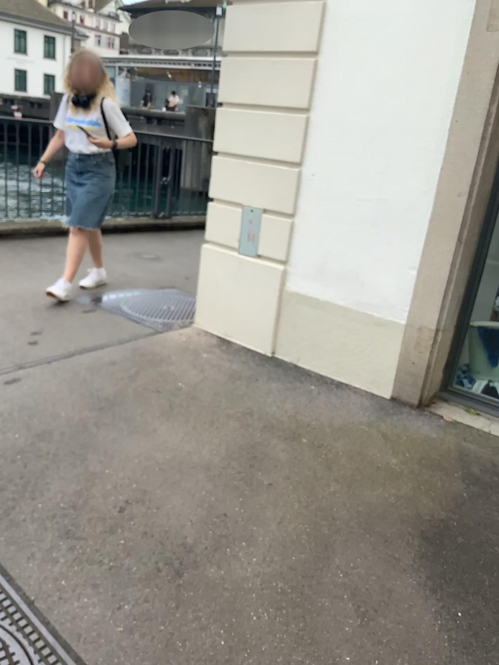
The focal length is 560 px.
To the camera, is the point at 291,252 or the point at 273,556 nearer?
the point at 273,556

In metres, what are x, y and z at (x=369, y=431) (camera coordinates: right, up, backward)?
(0.57, -0.50, -2.65)

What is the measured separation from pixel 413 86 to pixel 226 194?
1.26 meters

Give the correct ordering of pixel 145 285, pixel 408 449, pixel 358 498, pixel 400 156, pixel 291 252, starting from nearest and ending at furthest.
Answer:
1. pixel 358 498
2. pixel 408 449
3. pixel 400 156
4. pixel 291 252
5. pixel 145 285

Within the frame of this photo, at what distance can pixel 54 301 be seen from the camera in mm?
3936

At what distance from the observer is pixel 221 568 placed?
1.75 m

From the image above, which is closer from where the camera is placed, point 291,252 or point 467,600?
point 467,600

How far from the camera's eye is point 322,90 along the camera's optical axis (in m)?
2.93

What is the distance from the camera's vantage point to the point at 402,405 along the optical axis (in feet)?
9.66

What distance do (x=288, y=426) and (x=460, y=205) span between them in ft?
4.28

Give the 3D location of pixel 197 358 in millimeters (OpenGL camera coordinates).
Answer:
(-294, -192, -3244)

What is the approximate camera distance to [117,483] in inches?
82.5

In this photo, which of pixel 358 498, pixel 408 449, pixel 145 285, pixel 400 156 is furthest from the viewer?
pixel 145 285

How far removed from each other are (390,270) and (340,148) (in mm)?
686

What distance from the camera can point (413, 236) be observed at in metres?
2.76

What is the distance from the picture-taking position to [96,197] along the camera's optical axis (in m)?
3.88

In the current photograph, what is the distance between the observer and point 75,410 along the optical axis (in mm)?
2543

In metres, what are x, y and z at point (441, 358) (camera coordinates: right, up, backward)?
(0.99, -0.17, -2.90)

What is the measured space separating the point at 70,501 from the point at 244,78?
8.05ft

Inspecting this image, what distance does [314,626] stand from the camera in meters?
1.59

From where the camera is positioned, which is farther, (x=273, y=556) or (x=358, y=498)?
(x=358, y=498)

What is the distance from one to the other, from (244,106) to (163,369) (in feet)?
5.16

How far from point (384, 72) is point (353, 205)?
0.64 metres
